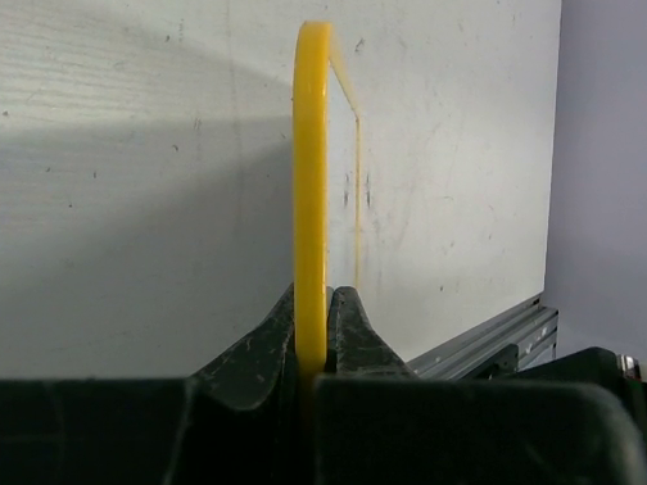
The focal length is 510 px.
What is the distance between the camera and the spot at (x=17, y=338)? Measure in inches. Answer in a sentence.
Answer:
The spot at (x=17, y=338) is at a depth of 8.7 inches.
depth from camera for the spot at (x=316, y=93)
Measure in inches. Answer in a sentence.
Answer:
The spot at (x=316, y=93) lies at roughly 3.2 inches from the camera.
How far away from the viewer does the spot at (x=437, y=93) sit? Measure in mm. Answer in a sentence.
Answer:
The distance from the camera to the spot at (x=437, y=93) is 476 millimetres.
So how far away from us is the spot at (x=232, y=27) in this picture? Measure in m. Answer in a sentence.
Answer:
Measured from the camera, the spot at (x=232, y=27) is 0.290 metres away.
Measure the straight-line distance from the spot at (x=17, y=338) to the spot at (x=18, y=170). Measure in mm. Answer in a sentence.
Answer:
The distance from the spot at (x=17, y=338) to the spot at (x=18, y=170) is 73 millimetres.
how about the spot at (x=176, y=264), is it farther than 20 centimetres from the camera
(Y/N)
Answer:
Y
